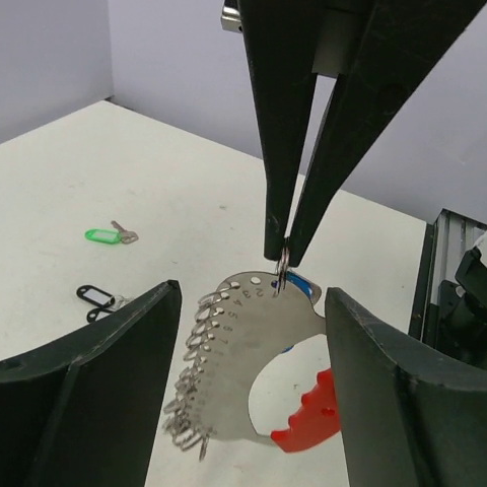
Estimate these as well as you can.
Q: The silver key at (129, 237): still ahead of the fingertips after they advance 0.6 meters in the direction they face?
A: no
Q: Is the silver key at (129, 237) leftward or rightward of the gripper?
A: left
